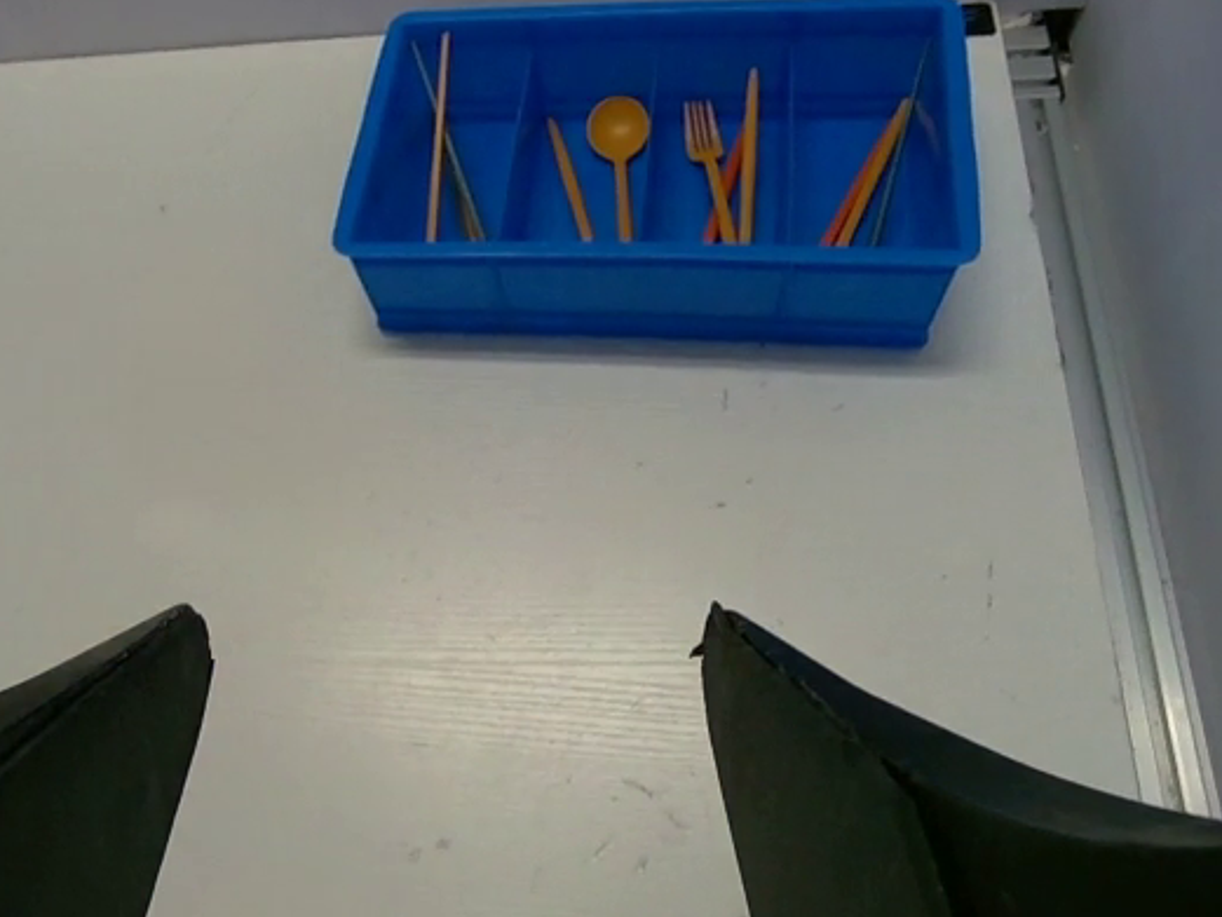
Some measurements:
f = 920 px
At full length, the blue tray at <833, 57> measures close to 13.9 inches.
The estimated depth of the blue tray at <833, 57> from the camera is 22.6 inches.
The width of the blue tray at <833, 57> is 8.2 inches.
